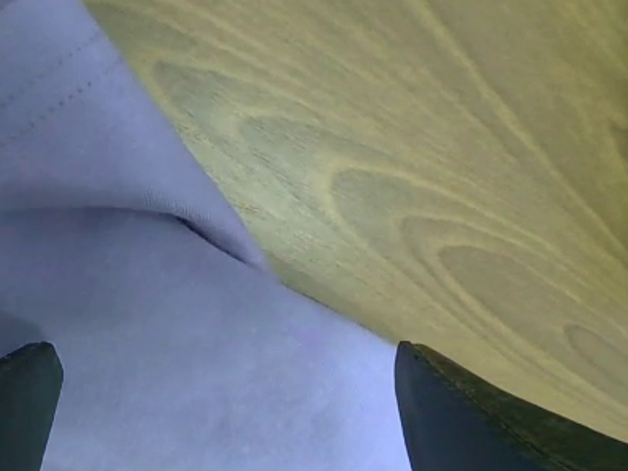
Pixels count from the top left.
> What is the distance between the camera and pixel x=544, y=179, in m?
0.242 m
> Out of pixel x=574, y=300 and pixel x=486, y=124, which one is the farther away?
pixel x=574, y=300
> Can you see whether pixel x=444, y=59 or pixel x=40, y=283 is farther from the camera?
pixel x=444, y=59
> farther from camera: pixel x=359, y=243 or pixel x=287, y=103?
pixel x=359, y=243
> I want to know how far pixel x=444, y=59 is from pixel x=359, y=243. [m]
0.062 m
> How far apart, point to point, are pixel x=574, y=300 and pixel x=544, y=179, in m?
0.066 m
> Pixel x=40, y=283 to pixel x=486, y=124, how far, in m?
0.151 m
